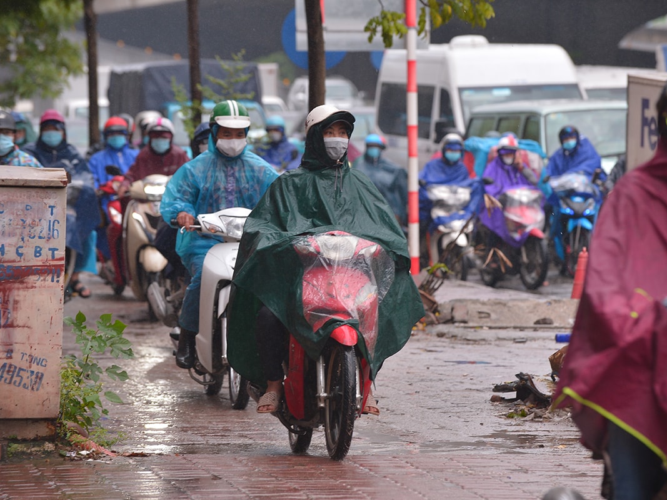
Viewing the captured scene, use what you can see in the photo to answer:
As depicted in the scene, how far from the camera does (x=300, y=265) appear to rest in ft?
39.0

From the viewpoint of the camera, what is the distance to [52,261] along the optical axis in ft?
38.5

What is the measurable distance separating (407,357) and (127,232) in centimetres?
524

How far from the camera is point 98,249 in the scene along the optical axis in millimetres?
29544

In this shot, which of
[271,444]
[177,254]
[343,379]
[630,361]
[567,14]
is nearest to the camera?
[630,361]

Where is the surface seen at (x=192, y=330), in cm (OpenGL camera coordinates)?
(-91, -52, -1635)

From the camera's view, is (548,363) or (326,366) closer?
(326,366)

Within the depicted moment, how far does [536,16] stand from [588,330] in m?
71.1

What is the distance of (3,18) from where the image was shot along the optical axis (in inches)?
1721

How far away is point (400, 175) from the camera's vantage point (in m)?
33.8

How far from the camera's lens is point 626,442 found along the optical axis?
6563 mm

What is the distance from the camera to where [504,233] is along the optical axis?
29460 millimetres

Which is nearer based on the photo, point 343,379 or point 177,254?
point 343,379

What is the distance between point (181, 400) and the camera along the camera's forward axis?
53.3 ft

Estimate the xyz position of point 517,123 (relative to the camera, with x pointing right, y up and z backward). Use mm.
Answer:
(2629, 1810, -36082)

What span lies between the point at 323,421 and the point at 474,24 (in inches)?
330

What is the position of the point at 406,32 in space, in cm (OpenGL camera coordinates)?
(58, 173, -2004)

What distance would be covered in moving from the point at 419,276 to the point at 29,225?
12.9 m

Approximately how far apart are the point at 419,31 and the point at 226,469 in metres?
9.86

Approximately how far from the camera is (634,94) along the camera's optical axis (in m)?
20.1

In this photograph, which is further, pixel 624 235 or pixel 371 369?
pixel 371 369

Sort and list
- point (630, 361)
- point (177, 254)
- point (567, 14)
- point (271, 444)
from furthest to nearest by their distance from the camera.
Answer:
point (567, 14), point (177, 254), point (271, 444), point (630, 361)

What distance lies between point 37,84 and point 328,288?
170 ft
